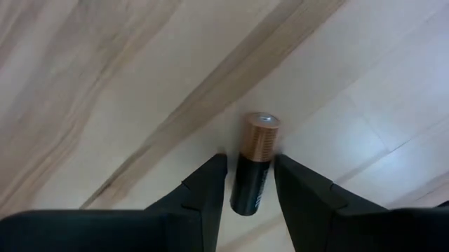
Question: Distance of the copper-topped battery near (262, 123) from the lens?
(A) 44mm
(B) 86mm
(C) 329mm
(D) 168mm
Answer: (B)

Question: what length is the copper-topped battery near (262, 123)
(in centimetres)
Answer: 1.9cm

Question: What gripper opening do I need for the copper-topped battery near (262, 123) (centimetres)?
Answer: 1.3cm

